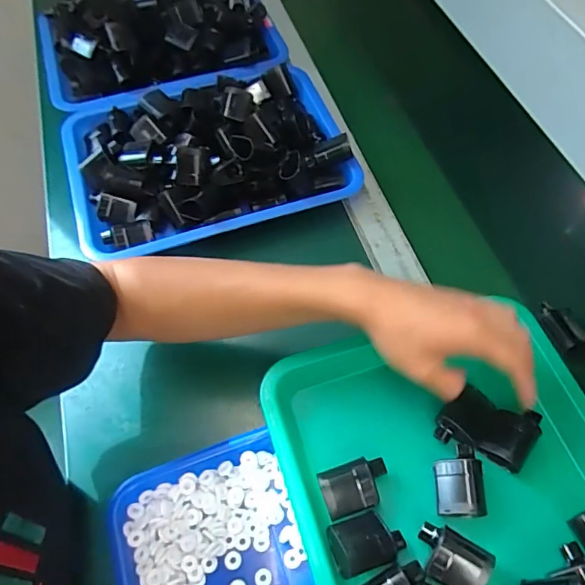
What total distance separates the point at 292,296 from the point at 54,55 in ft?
1.973

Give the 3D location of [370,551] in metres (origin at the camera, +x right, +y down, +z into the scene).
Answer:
(0.060, 0.197, 0.353)

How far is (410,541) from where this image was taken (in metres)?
0.360

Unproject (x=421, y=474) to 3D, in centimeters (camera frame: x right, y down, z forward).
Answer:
(10.9, 15.3, 39.1)

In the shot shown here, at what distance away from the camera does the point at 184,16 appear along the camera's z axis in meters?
0.707

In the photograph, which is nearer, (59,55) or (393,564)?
(393,564)

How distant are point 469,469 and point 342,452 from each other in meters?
0.105

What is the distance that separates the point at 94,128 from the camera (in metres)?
0.659

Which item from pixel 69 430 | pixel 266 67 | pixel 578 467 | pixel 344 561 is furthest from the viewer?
pixel 266 67

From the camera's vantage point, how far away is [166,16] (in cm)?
70.9

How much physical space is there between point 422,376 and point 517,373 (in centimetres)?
7.5

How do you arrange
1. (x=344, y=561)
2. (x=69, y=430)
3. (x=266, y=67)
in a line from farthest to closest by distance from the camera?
(x=266, y=67) → (x=69, y=430) → (x=344, y=561)

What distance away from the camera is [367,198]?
593 millimetres

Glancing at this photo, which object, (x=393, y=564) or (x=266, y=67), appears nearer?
(x=393, y=564)

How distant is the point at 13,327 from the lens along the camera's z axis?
0.293 metres

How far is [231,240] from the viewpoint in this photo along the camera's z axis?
0.554m

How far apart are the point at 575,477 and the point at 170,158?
1.765 ft

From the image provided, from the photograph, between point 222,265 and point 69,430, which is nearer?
point 222,265

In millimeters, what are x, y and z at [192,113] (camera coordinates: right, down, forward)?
(-117, -210, 591)

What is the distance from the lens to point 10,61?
35.65 inches

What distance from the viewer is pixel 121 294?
0.416 m

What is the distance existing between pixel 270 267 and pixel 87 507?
0.256 metres

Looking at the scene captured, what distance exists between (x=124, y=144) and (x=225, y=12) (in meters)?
0.276
